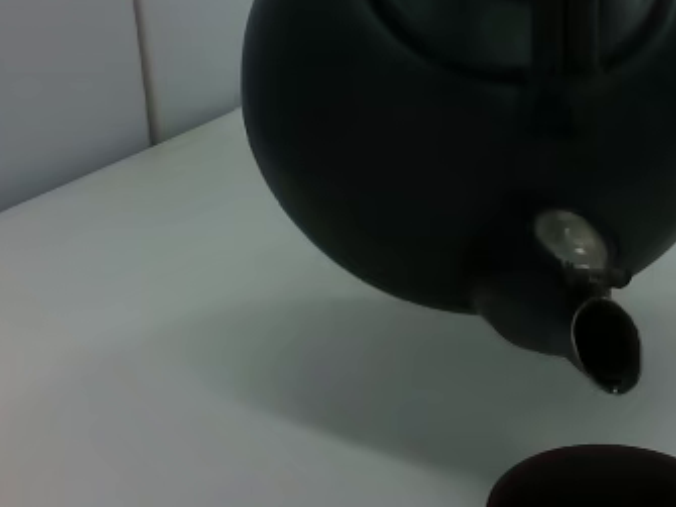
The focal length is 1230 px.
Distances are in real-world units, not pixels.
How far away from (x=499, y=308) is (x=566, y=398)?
0.097 m

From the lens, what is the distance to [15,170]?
19.40 inches

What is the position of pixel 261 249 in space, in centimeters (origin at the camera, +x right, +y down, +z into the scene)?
(-2.7, -0.1, 43.8)

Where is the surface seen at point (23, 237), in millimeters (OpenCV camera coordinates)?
(-117, -6, 461)

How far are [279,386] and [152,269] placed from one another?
0.096 meters

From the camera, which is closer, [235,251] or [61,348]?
[61,348]

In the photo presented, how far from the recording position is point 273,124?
0.905 feet

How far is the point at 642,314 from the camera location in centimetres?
37.8

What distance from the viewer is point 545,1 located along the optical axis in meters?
0.236

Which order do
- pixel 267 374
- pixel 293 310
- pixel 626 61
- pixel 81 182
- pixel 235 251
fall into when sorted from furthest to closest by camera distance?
pixel 81 182 → pixel 235 251 → pixel 293 310 → pixel 267 374 → pixel 626 61

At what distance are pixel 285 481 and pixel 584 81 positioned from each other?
5.04 inches

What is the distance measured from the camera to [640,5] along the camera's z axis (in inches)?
10.02

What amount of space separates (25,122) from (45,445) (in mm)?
196

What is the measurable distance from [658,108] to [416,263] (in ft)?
0.197

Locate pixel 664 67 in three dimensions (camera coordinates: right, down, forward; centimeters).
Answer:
(6.8, -3.9, 25.4)

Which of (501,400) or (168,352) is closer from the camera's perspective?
(501,400)

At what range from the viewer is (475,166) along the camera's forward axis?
0.823ft

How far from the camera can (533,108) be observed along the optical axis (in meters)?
0.246

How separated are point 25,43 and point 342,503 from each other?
0.263 m

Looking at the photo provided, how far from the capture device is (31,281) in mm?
425

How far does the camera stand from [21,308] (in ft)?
1.337

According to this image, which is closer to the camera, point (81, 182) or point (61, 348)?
point (61, 348)

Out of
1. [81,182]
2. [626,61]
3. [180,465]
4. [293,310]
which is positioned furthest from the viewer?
[81,182]
